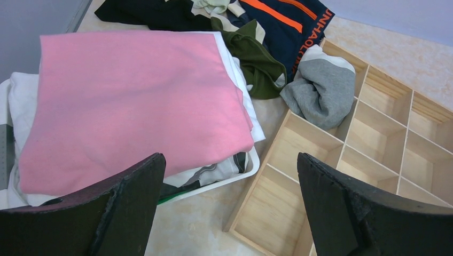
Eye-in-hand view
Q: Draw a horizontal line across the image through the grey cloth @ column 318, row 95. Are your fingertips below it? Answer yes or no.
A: yes
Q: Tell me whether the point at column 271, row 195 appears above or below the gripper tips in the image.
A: below
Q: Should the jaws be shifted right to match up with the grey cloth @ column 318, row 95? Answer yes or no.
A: yes
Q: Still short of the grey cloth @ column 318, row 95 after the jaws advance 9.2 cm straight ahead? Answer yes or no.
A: yes
